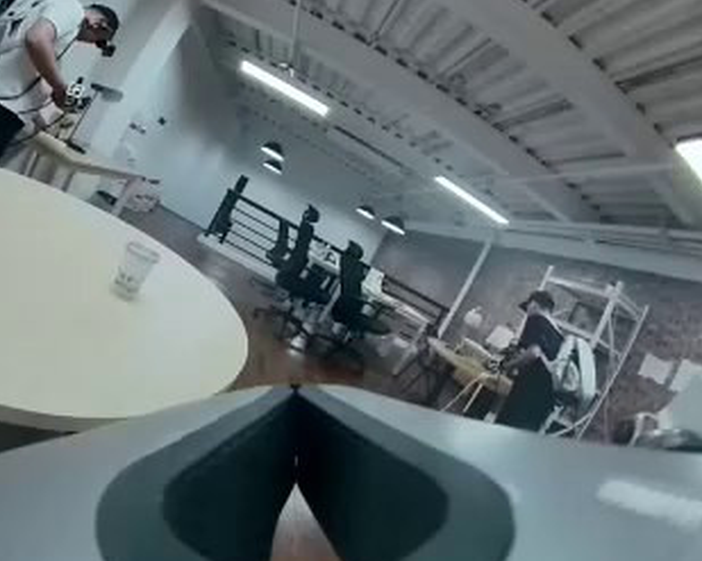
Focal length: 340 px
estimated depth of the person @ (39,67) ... 77.9 centimeters
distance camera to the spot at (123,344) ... 44.9 centimeters
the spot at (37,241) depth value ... 50.8 centimeters
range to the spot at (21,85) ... 80.3 centimeters
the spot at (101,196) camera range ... 279.9 centimeters
